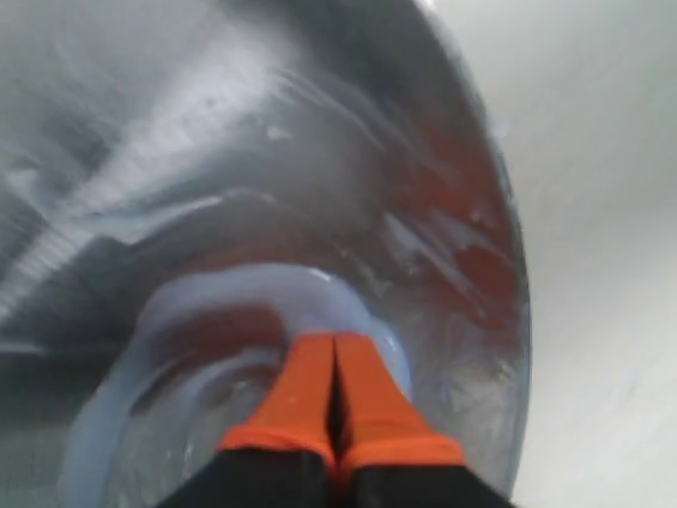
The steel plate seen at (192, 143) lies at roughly 10.5 cm from the camera.
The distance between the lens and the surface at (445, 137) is 12.2 cm.
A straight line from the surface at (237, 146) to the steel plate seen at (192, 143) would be 0.8 cm long.
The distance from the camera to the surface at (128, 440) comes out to 11.7 cm.
